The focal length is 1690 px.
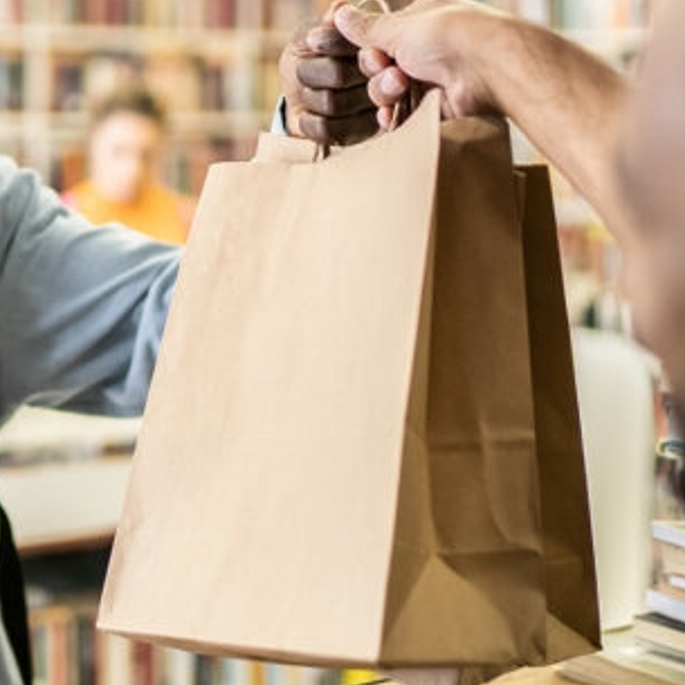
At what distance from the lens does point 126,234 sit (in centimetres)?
161

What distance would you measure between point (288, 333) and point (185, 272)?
114mm

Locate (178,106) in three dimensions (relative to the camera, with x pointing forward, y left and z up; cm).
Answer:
(744, 72, 104)

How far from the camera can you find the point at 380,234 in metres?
1.04

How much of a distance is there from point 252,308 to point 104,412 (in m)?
0.58

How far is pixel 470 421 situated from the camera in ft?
3.42

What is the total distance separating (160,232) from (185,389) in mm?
4673

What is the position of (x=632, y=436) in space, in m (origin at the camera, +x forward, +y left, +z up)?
(2.22, -0.37, -0.12)

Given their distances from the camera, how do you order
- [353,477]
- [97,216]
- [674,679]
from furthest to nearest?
[97,216], [674,679], [353,477]

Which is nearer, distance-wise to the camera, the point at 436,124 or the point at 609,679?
the point at 436,124

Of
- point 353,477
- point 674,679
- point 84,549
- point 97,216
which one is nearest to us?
point 353,477

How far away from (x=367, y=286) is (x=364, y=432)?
9 centimetres

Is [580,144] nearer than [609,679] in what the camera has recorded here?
Yes

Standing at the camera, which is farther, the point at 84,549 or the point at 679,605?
the point at 84,549

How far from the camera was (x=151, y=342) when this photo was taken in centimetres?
153

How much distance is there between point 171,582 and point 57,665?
2037mm

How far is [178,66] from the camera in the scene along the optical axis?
7400 millimetres

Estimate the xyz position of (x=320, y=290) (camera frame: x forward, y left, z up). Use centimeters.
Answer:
(106, 1, 3)

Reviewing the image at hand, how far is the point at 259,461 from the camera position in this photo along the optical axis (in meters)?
1.05

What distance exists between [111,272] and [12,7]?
18.3ft

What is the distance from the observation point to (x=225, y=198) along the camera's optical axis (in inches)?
45.1

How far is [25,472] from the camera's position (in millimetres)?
2951

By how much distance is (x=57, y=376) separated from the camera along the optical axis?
1.59m
